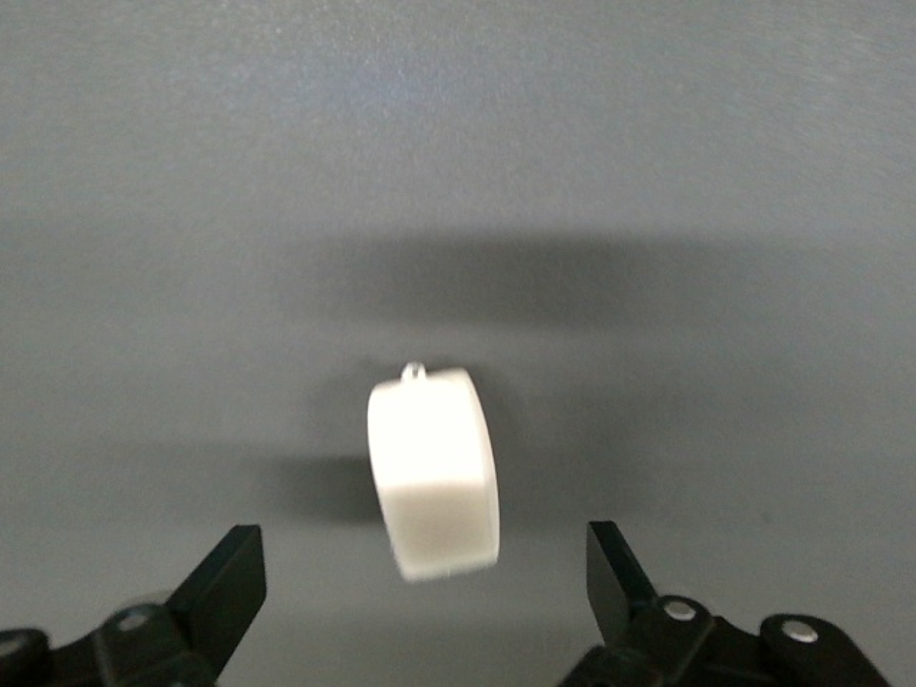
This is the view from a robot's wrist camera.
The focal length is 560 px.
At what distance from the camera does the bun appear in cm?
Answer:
16.5
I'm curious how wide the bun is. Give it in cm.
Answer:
3.7
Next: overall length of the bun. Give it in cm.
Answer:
6.9
